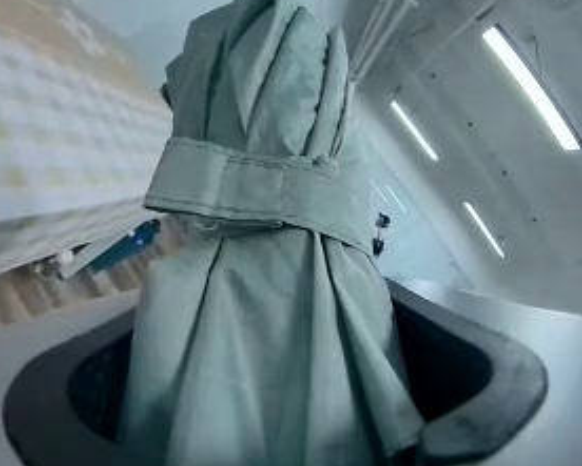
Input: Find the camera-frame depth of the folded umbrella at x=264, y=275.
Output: I'd estimate 9 centimeters.
